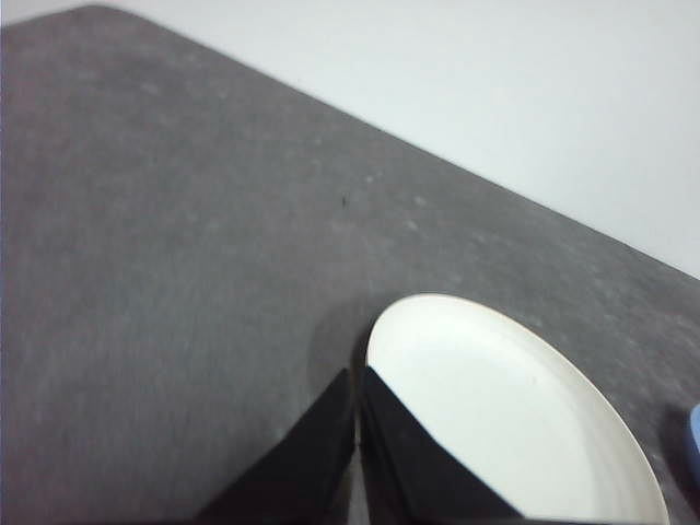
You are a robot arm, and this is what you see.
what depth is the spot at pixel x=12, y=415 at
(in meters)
0.194 meters
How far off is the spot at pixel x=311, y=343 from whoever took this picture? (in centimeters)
30.4 centimeters
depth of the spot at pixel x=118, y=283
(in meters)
0.270 meters
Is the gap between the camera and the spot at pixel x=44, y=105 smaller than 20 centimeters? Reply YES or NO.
NO
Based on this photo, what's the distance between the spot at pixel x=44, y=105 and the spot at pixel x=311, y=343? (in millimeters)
272 millimeters
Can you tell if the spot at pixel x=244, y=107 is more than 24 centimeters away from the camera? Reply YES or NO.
YES
